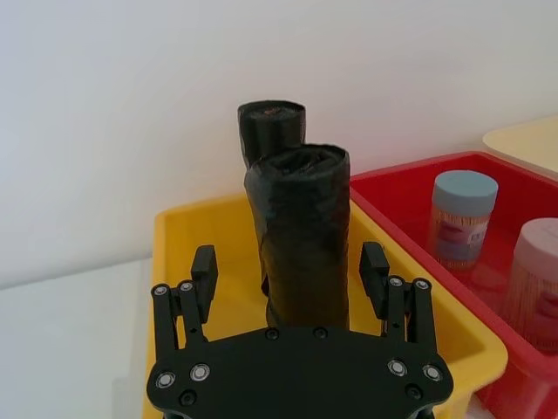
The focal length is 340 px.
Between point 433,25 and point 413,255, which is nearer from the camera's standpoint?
point 413,255

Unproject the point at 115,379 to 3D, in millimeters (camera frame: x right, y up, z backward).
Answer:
(-127, -131, -264)

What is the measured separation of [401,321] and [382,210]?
25.3cm

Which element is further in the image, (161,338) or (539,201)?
(539,201)

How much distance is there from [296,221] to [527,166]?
1.025 feet

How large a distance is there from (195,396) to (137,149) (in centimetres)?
27.5

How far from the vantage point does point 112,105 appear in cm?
30.2

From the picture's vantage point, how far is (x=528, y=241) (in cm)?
21.9

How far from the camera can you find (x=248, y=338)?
0.122m

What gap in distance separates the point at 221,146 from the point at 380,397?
28.2 centimetres

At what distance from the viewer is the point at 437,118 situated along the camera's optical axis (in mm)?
403

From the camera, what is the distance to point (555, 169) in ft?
1.052

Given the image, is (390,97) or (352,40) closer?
(352,40)

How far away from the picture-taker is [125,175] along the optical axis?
0.339 meters

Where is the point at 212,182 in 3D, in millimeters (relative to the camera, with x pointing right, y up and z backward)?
(-69, 29, -360)

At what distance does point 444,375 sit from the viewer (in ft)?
0.355

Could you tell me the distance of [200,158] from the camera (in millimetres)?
346

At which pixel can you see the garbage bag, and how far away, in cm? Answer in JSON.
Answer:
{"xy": [301, 227], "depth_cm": 15.5}
